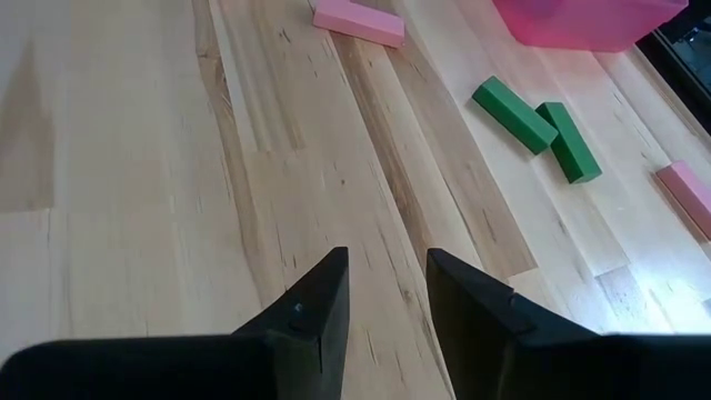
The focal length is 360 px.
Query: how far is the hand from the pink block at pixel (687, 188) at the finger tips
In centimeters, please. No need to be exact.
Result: 35
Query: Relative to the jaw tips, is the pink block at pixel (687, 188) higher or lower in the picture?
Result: higher
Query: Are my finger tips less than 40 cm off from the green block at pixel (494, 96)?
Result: yes
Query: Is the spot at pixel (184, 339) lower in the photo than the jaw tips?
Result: yes
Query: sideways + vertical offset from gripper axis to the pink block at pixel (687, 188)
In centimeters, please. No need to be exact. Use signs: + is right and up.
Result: 28, -5
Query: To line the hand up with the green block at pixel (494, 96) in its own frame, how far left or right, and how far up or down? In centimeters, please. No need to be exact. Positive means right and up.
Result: 10, 3
